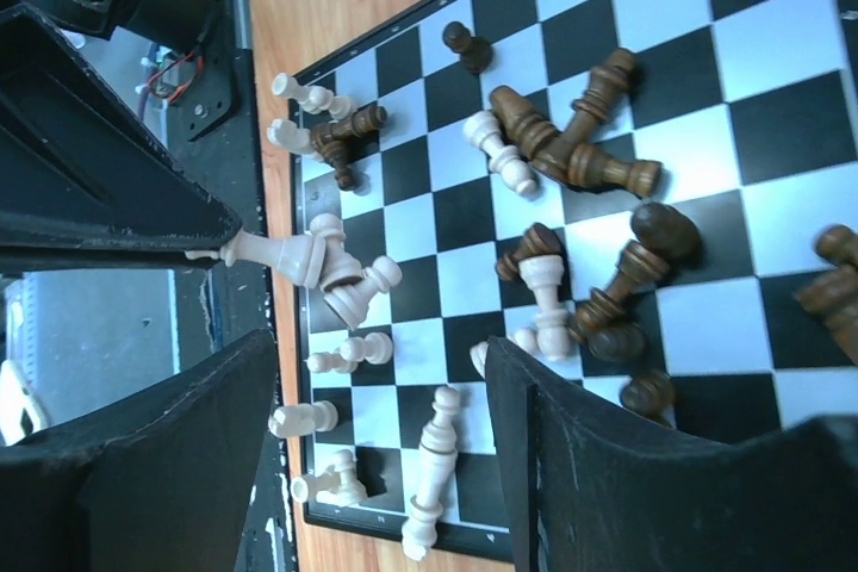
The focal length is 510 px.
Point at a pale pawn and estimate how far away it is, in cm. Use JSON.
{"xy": [483, 131], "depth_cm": 22.6}
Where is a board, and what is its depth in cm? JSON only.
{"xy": [756, 107], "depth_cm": 17.5}
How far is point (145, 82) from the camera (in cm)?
48.7
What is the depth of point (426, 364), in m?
0.253
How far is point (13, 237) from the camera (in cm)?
13.1
